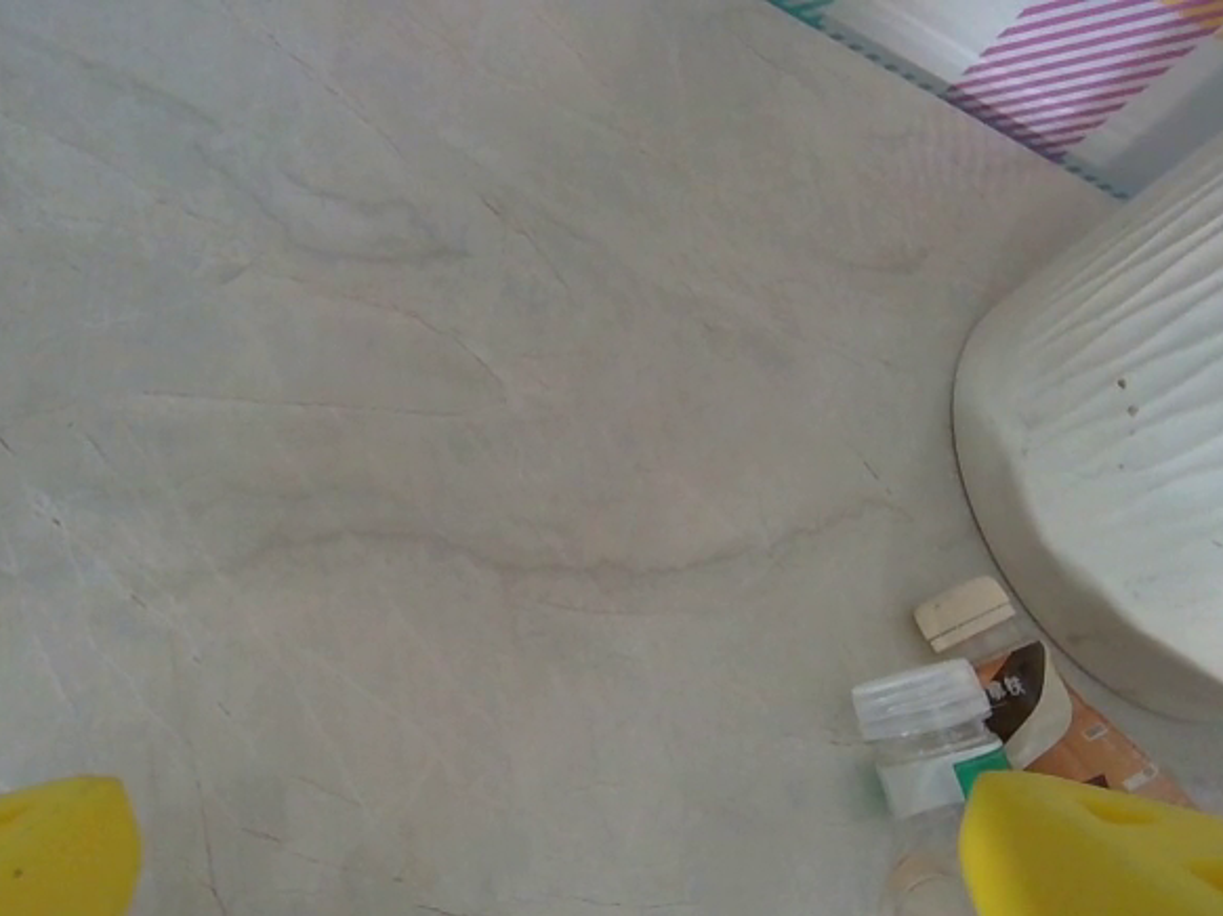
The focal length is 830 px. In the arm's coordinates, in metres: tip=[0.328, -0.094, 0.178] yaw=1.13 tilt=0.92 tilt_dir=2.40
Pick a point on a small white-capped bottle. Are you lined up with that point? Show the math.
Small white-capped bottle: pixel (923, 715)
Where the gripper would land, going straight down: (335, 845)
Gap right in the picture ~ 0.175 m
Gap up in the picture ~ 0.038 m
Picture right, in the arm's axes = (cos(yaw), sin(yaw)) = (cos(1.13), sin(1.13)) = (0.427, 0.904)
Picture up, in the arm's axes = (-sin(yaw), cos(yaw)) = (-0.904, 0.427)
Move = gap right * picture right + gap up * picture up = 0.175 * (0.427, 0.904) + 0.038 * (-0.904, 0.427) = (0.040, 0.174) m
Target = tip + move = (0.328, -0.094) + (0.040, 0.174) = (0.368, 0.080) m
Length of the move = sqrt(0.040**2 + 0.174**2) = 0.179 m
Lined up (within 0.02 m)? 0.179 >= 0.02, so no
